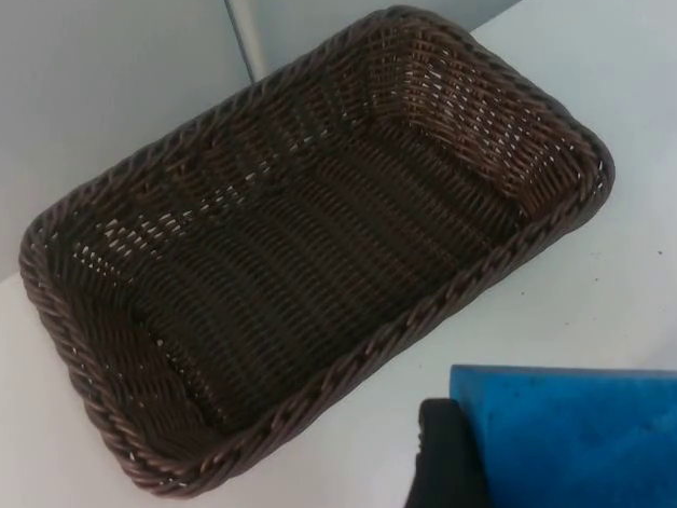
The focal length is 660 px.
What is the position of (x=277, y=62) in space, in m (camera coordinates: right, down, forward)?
(-0.041, -0.129, 0.449)

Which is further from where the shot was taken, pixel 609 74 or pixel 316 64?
pixel 609 74

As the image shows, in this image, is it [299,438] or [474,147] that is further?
[474,147]

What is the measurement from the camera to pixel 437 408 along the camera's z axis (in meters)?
0.112

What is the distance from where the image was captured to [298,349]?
0.376 metres

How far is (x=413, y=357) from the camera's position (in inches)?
15.02

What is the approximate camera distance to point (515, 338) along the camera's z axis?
380 mm

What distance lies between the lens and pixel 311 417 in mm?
303

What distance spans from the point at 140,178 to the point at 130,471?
169mm

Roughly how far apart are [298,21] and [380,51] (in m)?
0.058

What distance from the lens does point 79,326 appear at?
339 millimetres

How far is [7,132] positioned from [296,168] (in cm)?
17.0

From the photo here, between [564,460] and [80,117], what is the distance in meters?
0.364

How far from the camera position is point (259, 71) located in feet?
1.457

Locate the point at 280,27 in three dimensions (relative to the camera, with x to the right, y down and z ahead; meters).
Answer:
(-0.037, -0.146, 0.431)

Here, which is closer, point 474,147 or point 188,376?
point 188,376

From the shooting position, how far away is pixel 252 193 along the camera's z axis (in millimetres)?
430
